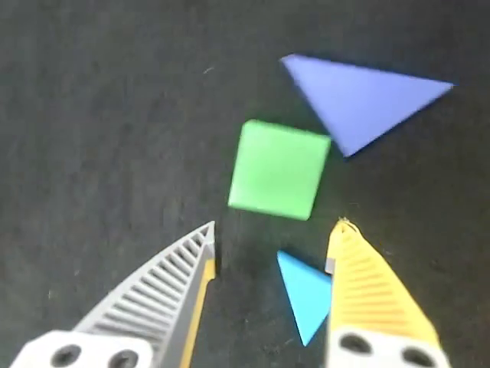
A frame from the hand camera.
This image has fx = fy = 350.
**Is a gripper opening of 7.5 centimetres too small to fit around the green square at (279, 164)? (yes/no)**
No.

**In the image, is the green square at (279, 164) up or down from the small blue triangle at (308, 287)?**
Up.

